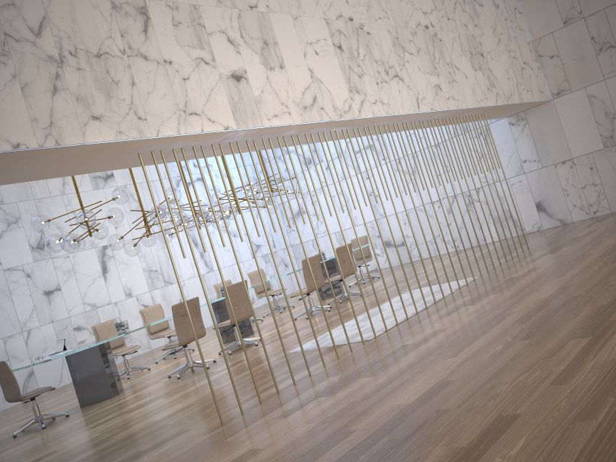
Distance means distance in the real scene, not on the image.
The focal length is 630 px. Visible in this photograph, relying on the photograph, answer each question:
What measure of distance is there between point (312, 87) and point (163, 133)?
2248 millimetres

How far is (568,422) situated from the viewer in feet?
10.8

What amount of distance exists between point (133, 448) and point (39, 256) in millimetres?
8052

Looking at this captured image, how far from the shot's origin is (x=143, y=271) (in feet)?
46.5

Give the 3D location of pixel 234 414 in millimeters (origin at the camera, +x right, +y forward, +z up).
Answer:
(-660, 5674, -1647)

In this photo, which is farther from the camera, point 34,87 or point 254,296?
point 254,296

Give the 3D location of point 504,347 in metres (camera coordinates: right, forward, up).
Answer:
(1.57, 5.10, -0.94)

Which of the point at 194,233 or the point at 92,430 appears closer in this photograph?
the point at 92,430

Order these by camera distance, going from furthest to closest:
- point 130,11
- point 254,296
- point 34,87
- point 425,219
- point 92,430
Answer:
point 254,296
point 425,219
point 92,430
point 130,11
point 34,87

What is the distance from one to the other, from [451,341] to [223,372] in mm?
3370

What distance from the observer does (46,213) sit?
1281 cm

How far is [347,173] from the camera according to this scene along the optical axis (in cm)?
1629

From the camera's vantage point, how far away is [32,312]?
39.8ft

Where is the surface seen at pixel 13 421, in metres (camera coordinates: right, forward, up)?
(-4.47, 9.49, -2.90)

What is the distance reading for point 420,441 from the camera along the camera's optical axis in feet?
12.0

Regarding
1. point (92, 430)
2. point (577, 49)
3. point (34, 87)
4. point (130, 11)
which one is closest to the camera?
point (34, 87)

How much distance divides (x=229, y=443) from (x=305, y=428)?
0.64m

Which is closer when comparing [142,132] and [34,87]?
[34,87]

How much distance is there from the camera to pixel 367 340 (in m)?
7.18

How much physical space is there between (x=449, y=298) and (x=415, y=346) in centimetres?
241

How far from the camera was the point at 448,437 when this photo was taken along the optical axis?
3.58 m

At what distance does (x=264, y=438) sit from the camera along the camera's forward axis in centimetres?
466

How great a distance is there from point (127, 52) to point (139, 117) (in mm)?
578
